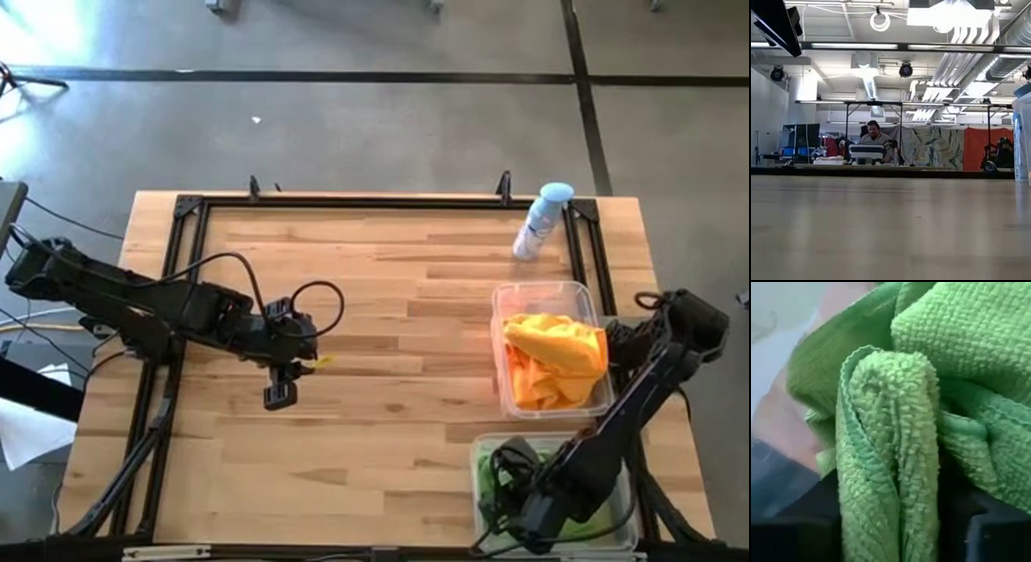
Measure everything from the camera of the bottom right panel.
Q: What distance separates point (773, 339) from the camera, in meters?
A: 0.163 m.
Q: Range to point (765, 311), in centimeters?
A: 15.6 cm.
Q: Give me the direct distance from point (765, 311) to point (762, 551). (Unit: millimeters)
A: 165 mm.
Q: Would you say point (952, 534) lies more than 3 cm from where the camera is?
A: Yes.
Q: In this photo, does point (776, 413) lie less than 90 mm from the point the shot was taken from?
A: No.
